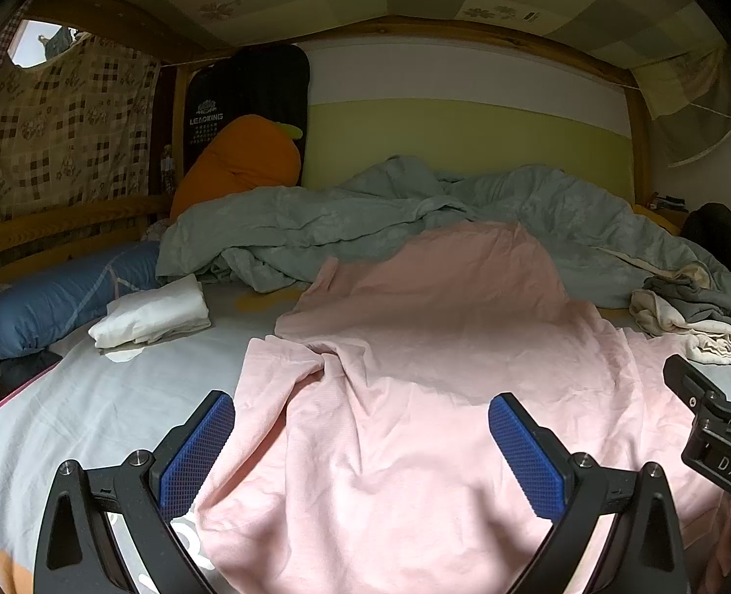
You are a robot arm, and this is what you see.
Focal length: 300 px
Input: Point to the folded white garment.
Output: (x=155, y=318)
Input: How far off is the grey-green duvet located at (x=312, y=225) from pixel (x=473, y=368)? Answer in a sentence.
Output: The segment joining pixel (x=473, y=368) and the grey-green duvet located at (x=312, y=225) has a length of 471 mm.
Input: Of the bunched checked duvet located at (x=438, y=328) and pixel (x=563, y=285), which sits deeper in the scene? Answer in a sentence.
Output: I can't spot any bunched checked duvet.
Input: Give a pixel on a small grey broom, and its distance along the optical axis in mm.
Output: I don't see the small grey broom anywhere in the frame.
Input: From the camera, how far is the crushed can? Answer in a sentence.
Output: I don't see a crushed can.
